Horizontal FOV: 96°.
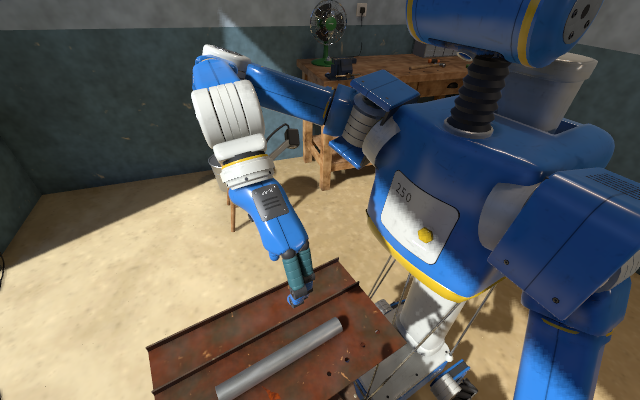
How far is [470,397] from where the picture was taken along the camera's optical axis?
3.654 feet

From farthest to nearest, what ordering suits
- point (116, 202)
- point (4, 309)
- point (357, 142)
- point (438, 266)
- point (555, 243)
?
1. point (116, 202)
2. point (4, 309)
3. point (357, 142)
4. point (438, 266)
5. point (555, 243)

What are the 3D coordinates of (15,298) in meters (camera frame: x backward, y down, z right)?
(-1.519, 0.522, -1.613)

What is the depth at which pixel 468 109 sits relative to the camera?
448 mm

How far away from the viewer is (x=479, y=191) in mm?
449

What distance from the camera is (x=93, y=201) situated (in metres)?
2.17

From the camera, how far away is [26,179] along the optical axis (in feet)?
6.83

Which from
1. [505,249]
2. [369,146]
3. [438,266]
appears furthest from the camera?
[369,146]

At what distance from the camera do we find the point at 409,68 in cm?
205.1

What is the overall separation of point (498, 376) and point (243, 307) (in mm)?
1352

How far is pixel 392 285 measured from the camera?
1649 mm

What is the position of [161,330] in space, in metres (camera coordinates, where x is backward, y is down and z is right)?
(-1.405, 0.639, -0.777)

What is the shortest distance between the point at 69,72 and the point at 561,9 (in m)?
2.50

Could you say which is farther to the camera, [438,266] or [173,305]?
[173,305]

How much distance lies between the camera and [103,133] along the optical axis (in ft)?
6.92

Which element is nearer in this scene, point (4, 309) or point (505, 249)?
point (505, 249)

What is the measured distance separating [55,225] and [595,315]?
267.7 cm

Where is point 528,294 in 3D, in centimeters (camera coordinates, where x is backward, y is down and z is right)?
(-36.0, 11.9, 26.2)

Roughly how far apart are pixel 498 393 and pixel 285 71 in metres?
2.37

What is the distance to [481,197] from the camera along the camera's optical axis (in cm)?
44.9

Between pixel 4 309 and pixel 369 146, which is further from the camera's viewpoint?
pixel 4 309

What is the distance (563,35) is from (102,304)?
1.98 metres

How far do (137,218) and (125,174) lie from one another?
0.54 metres
